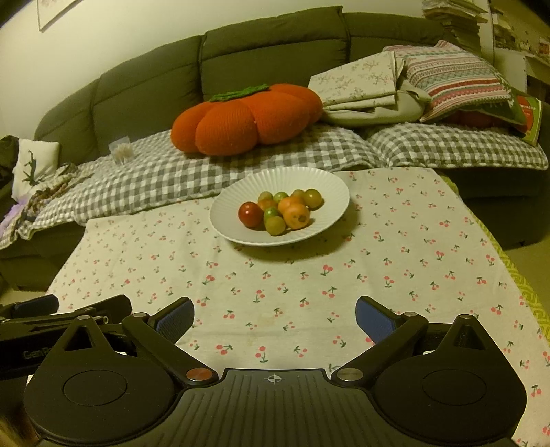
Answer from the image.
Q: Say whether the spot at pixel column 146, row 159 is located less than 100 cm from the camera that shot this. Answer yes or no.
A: yes
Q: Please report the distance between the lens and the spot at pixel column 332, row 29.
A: approximately 71.1 cm
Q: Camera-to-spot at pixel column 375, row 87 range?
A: approximately 52.8 cm
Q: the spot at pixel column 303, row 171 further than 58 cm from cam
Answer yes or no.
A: no
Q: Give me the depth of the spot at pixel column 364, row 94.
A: approximately 54.1 cm
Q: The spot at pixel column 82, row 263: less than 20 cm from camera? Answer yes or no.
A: no
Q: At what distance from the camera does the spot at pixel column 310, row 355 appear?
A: approximately 22.6 cm
